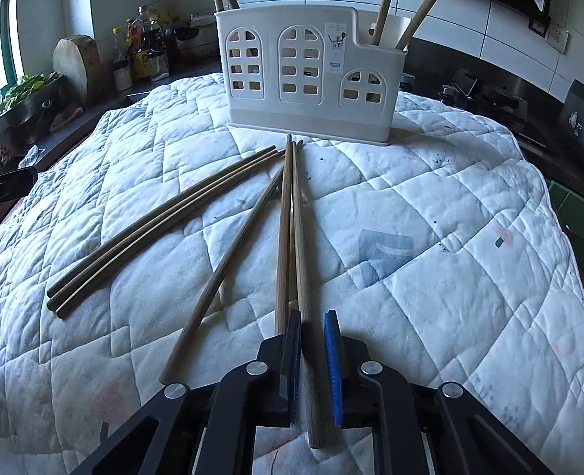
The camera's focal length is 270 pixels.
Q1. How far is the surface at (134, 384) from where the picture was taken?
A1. 10.8 cm

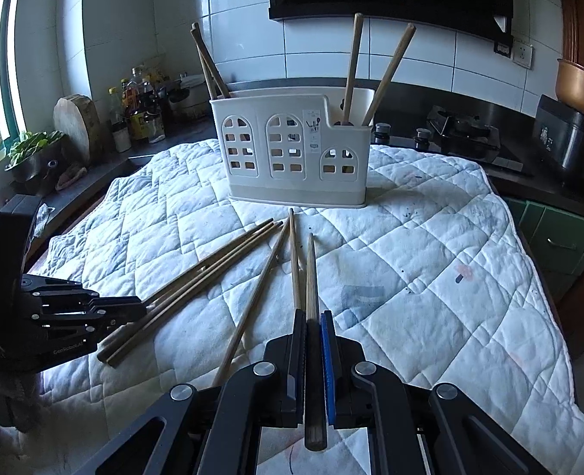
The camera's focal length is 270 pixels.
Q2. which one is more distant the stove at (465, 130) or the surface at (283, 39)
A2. The surface at (283, 39)

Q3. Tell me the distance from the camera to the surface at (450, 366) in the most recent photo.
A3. 15.8 cm

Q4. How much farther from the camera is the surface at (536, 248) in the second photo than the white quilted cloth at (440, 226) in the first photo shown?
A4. 32.0 cm

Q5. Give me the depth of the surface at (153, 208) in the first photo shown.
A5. 20.0 cm

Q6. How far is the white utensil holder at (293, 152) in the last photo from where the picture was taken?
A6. 30.2 cm

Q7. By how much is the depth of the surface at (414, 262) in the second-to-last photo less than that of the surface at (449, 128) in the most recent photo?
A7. 46.2 cm

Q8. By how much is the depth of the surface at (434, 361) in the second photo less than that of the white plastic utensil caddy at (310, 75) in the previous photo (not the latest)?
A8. 5.8 cm

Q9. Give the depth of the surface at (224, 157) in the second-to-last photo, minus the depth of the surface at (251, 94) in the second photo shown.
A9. -7.6 cm

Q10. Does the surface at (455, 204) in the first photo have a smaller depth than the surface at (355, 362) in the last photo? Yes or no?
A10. No

